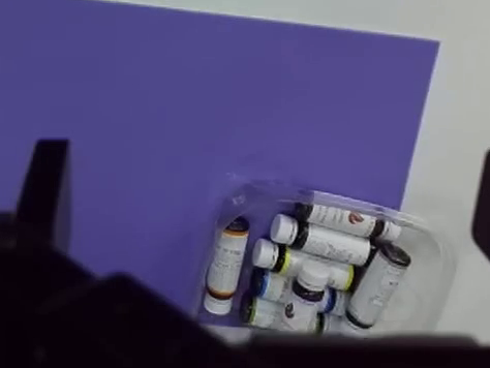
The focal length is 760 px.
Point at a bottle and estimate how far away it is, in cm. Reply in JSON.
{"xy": [318, 240], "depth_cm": 56.8}
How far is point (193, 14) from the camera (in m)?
0.545
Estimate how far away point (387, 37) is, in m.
0.557
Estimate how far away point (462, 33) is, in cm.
55.8
